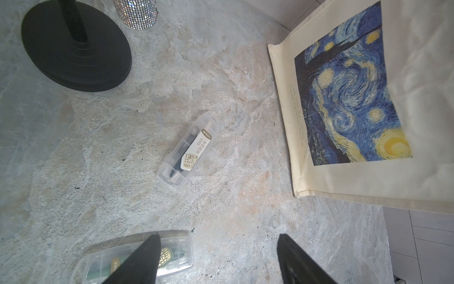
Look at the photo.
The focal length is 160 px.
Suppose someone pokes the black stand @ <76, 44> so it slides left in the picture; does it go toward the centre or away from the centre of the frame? away from the centre
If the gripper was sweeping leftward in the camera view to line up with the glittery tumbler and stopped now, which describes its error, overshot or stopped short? stopped short
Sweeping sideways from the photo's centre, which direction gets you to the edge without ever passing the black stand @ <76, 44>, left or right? right
